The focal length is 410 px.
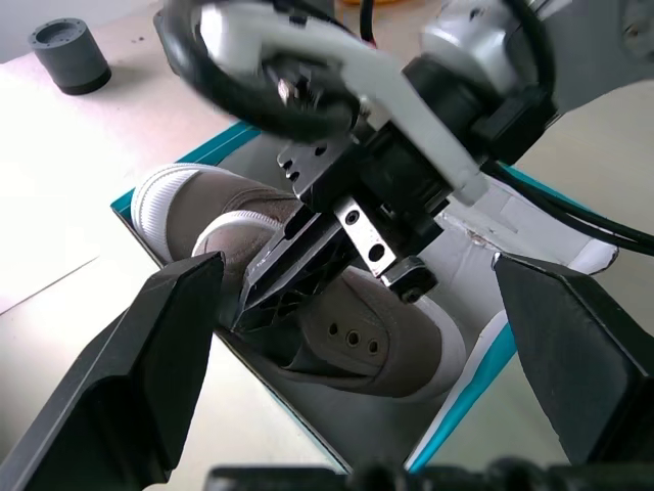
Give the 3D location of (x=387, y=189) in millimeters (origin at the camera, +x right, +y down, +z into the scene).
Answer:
(20, -19, 131)

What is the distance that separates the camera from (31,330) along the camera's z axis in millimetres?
259

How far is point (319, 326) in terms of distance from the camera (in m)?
0.16

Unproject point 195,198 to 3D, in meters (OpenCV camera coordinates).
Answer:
(-0.063, -0.024, 0.197)

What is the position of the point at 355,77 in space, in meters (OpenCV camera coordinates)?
(0.009, -0.049, 0.115)

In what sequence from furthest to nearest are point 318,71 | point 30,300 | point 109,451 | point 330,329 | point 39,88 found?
point 39,88, point 30,300, point 330,329, point 318,71, point 109,451

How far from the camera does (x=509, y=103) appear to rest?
0.13 metres

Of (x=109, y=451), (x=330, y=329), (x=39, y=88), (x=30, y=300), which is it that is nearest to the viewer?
(x=109, y=451)

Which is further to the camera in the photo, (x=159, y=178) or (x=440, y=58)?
(x=159, y=178)

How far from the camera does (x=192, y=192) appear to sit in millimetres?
197

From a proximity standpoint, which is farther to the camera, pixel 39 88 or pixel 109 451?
pixel 39 88

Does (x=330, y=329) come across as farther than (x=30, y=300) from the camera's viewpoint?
No

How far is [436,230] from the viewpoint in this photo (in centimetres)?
13.4

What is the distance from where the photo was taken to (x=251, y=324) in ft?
0.51

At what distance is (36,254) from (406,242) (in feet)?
0.93

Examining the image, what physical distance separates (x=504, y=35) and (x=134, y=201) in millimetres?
173

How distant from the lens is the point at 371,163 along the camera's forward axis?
0.13 m

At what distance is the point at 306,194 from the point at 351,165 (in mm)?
18

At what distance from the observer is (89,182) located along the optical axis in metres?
0.33

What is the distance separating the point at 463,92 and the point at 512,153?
27mm

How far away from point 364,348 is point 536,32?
0.13m

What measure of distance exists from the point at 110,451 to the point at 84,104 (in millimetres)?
424

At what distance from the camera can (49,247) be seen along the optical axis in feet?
0.96
